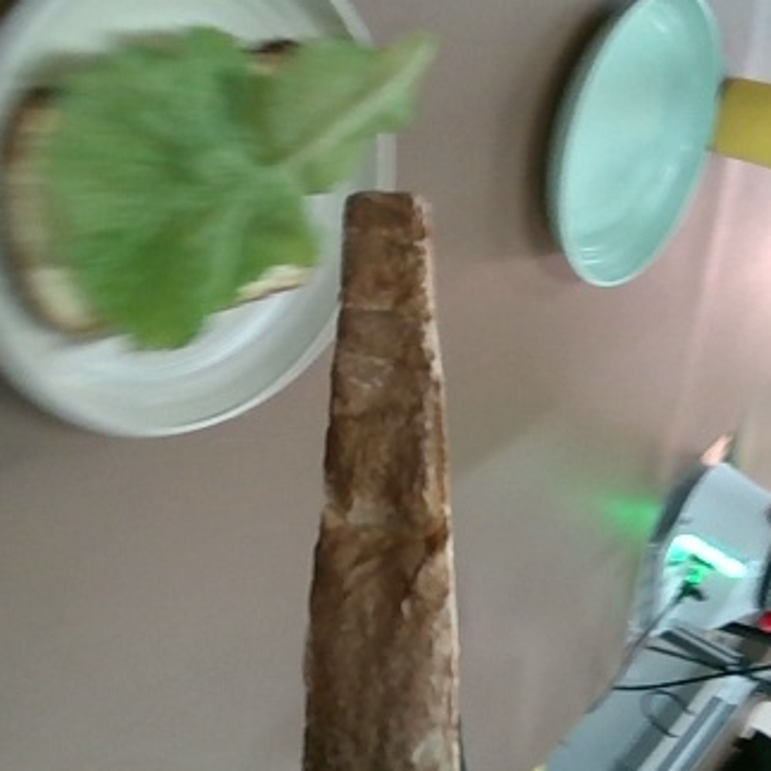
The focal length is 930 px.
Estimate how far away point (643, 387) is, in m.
0.854
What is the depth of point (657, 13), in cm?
59.0
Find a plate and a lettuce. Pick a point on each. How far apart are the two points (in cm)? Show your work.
Plate: at (633, 127), depth ≈ 64.7 cm
Lettuce: at (189, 151), depth ≈ 34.6 cm
Difference across the image ≈ 24.6 cm
Depth difference = 64.7 - 34.6 = 30.1 cm
Straight-line distance = sqrt(difference across the image^2 + depth difference^2) = sqrt(24.6^2 + 30.1^2) = 38.9 cm
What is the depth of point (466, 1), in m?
0.474
